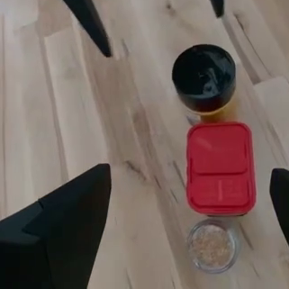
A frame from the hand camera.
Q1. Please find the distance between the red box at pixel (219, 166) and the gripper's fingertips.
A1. 10.4 cm

